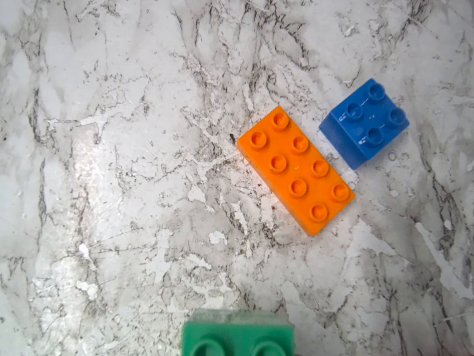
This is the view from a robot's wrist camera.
the orange brick at (302, 179) longest dimension (m) ... 0.059
the orange brick at (302, 179) breadth (m) ... 0.031
viewer distance to the orange brick at (302, 179) (m) ... 0.151
